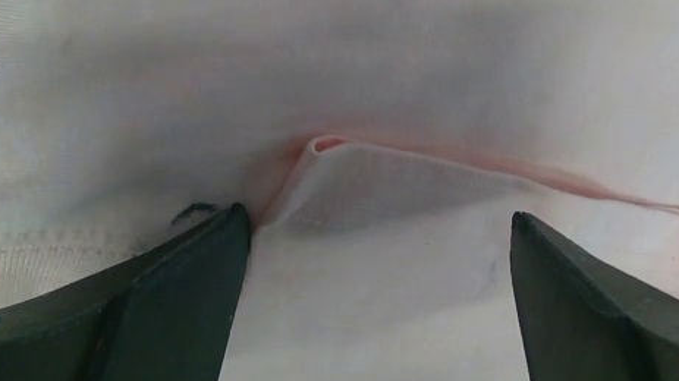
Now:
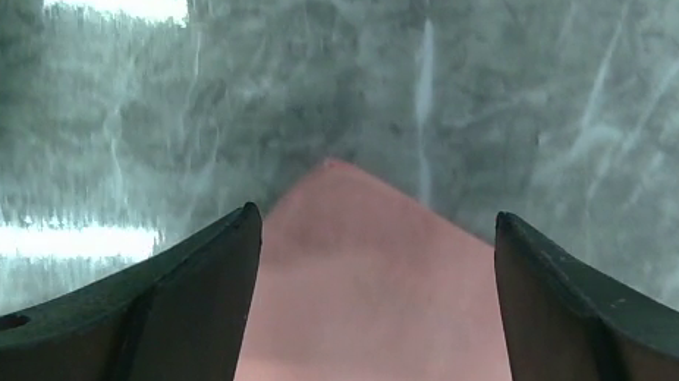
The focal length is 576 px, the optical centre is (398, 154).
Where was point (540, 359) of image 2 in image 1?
on the gripper
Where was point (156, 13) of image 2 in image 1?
out of view
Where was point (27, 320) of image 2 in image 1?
on the gripper
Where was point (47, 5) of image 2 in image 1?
out of view
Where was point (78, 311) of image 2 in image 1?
on the gripper
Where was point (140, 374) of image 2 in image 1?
on the gripper
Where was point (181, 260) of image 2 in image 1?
on the gripper
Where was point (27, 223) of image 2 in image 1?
out of view
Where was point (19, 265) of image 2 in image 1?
out of view
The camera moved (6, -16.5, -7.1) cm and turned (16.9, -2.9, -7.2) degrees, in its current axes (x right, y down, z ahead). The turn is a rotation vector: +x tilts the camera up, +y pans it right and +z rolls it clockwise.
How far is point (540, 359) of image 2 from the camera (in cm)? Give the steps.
Same point in image 1: it moves with the camera, so can't triangulate
Depth: about 10.2 cm
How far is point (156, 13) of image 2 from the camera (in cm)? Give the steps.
Same point in image 1: out of view, so can't triangulate
Depth: about 15.5 cm
